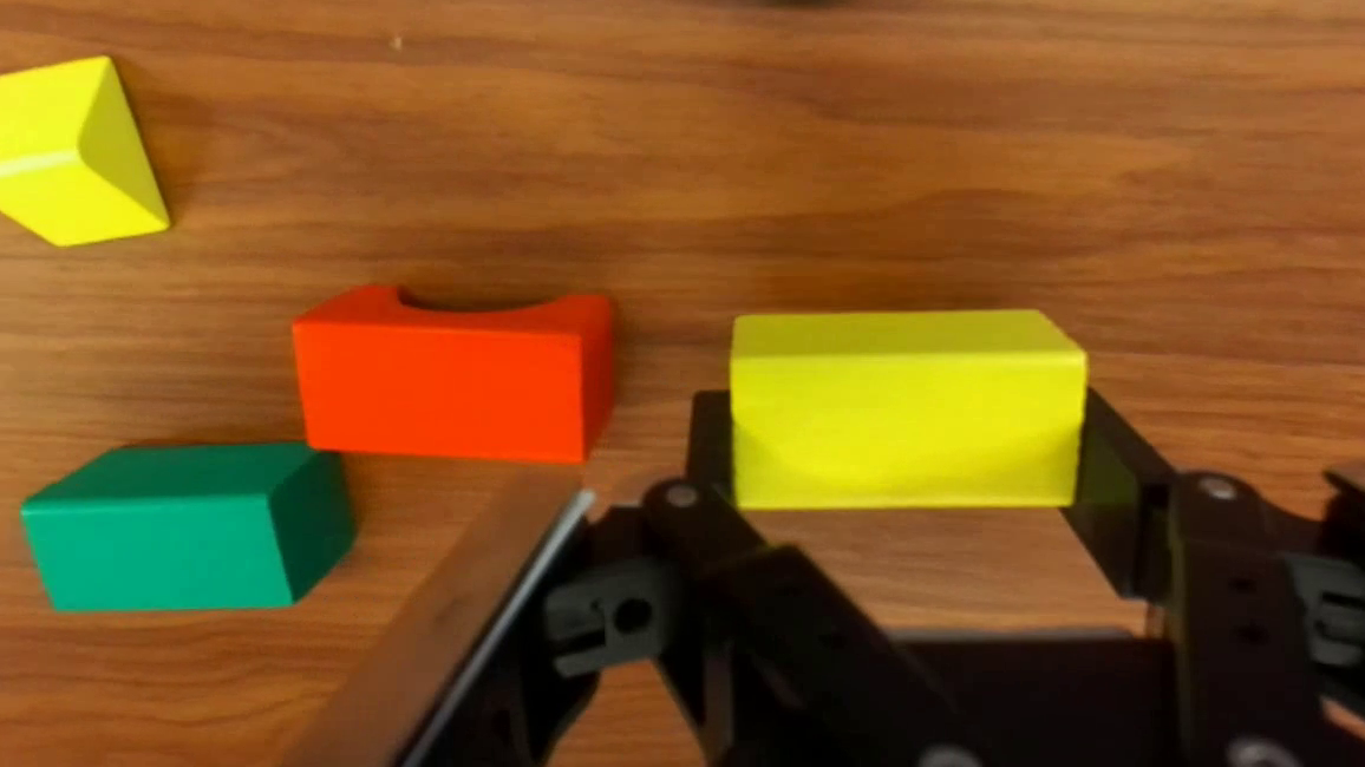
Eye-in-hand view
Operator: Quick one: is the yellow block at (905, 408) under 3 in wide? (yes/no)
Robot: Yes.
